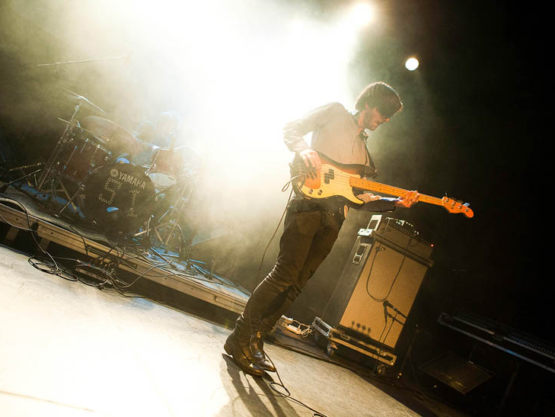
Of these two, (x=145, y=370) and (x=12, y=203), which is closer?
(x=145, y=370)

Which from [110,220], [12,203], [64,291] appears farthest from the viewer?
[110,220]

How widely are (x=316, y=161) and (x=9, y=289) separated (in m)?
1.74

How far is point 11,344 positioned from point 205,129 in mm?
4911

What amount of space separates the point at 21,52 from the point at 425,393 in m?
6.76

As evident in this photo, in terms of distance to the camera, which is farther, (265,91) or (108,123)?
(265,91)

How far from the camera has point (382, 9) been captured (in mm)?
4480

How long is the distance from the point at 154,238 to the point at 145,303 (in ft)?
5.69

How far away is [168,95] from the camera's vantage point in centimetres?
578

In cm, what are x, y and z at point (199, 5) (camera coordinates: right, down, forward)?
(-118, -305, 480)

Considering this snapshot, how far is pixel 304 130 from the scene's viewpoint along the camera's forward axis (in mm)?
2066

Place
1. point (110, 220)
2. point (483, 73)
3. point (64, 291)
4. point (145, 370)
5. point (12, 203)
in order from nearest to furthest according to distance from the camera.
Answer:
point (145, 370) → point (64, 291) → point (12, 203) → point (110, 220) → point (483, 73)

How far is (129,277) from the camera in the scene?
294 cm

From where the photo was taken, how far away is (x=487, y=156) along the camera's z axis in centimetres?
505

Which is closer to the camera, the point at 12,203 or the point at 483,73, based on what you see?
the point at 12,203

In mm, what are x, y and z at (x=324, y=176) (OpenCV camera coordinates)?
(301, -204, 2030)

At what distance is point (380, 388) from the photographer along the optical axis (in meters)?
3.17

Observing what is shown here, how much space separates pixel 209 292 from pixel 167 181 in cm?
160

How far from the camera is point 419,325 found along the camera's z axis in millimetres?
4965

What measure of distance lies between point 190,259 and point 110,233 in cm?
105

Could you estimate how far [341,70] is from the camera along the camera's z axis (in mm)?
4977

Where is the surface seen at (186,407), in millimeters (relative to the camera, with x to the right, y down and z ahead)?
(-356, 773, 1237)

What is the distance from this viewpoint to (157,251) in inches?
148
